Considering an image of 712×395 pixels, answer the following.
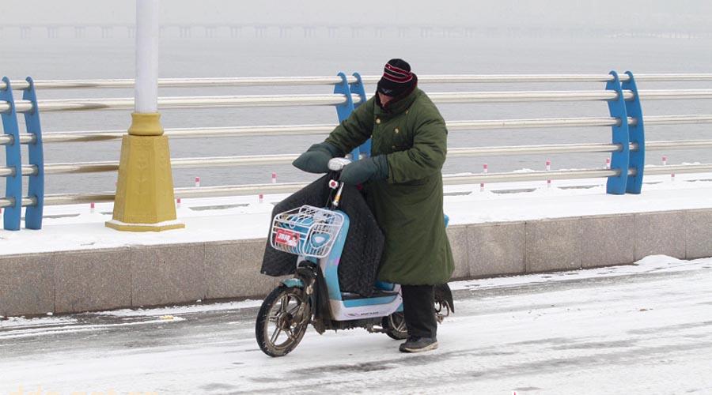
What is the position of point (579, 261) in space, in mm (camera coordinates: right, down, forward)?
(1755, 500, 21484)

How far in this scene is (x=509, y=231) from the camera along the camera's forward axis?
20.9 m

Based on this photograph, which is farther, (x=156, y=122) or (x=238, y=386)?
(x=156, y=122)

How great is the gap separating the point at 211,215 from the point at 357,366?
7.13 meters

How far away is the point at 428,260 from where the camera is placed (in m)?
14.8

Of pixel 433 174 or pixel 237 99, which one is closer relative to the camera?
pixel 433 174

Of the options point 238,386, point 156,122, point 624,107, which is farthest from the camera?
point 624,107

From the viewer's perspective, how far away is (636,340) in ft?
51.5

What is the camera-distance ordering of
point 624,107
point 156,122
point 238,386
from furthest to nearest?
point 624,107, point 156,122, point 238,386

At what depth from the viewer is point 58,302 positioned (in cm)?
1741

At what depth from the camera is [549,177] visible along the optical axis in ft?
78.4

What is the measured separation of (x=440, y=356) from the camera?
49.0 ft

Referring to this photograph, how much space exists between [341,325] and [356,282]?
14.0 inches

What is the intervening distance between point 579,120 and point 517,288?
17.3 ft

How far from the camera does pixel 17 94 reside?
63906 mm

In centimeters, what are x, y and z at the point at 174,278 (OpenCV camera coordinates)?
(-121, 54, 1819)

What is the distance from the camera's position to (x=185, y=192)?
21203 millimetres

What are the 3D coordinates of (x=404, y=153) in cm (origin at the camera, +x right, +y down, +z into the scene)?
(26, -23, 1445)

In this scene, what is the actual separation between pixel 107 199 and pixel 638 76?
6884mm

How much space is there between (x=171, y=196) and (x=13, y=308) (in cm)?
285

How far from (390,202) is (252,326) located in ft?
7.28

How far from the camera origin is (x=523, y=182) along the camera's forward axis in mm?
32312

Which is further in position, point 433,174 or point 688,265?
point 688,265
